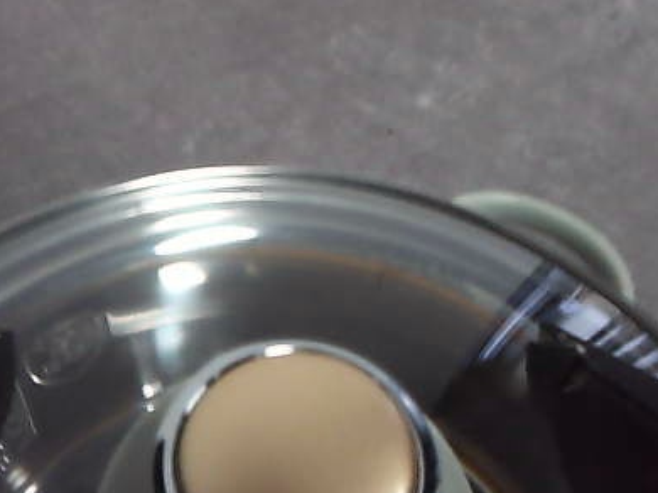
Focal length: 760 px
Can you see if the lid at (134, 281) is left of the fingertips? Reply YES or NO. YES
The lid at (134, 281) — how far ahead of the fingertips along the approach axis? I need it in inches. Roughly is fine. 4in
